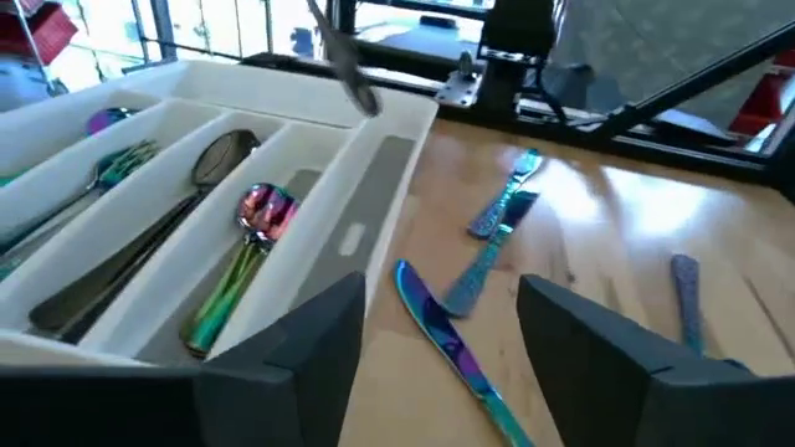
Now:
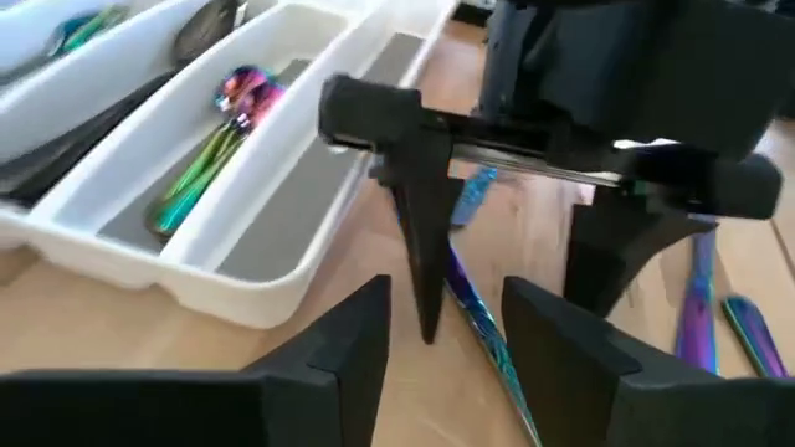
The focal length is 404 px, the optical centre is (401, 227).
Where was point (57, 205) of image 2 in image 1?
[105, 334]
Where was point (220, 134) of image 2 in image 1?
[242, 249]
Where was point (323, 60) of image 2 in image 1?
[331, 171]
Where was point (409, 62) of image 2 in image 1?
[406, 162]
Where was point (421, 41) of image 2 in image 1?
[413, 142]
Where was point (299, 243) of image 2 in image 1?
hidden
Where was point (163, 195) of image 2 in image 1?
[197, 312]
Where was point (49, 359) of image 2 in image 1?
out of view
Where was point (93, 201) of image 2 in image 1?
[134, 326]
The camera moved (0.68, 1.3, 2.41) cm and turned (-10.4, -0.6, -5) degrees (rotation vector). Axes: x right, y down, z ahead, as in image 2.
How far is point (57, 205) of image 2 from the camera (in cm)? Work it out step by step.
Same point in image 1: (105, 334)
Lens distortion: small
Corrected for the turn = (105, 334) rotated by (10.4, 0.6, 5) degrees = (114, 233)
Shift in x = 114 − 57 = 57 px
Pixels from centre = 114 − 401 = -287 px
Depth = (focal length × move right − pixels from centre × move ahead) / shift = (404 × 0.68 − (-287) × 2.41) / 57 = (274.72 − (-691.67)) / 57 = 966.39 / 57 = 17.0 cm
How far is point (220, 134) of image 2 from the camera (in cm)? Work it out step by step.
Same point in image 1: (242, 249)
Lens distortion: small
Corrected for the turn = (242, 249) rotated by (10.4, 0.6, 5) degrees = (247, 162)
Shift in y = 162 − 134 = 28 px
Pixels from centre = 162 − 227 = -65 px
Depth = (focal length × move down − pixels from centre × move ahead) / shift = (404 × 1.3 − (-65) × 2.41) / 28 = (525.2 − (-156.65)) / 28 = 681.85 / 28 = 24.4 cm
